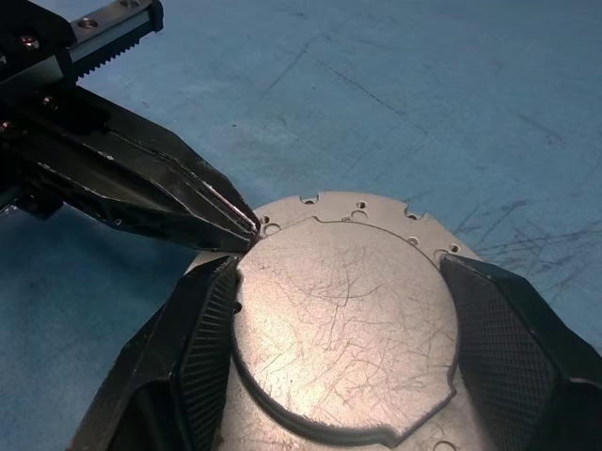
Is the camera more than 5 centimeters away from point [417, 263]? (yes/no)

Yes.

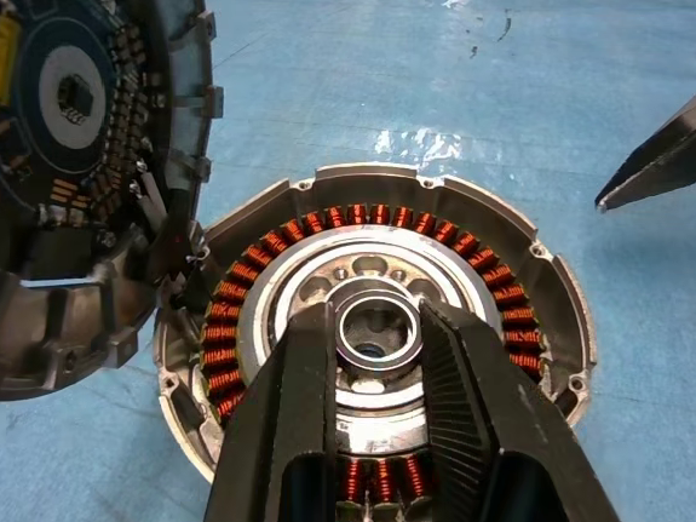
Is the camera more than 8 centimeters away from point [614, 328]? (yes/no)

Yes.

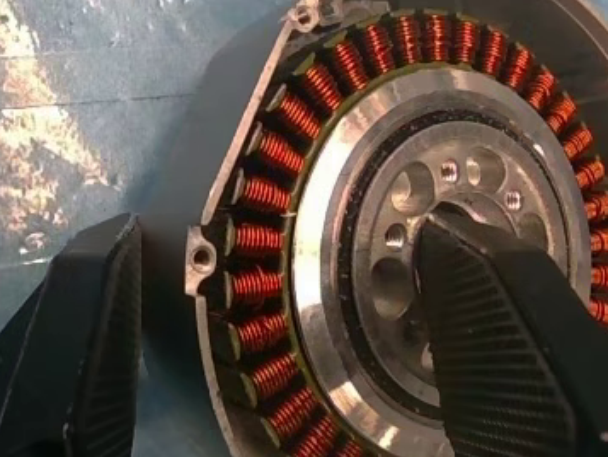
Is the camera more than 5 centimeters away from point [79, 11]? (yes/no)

Yes.

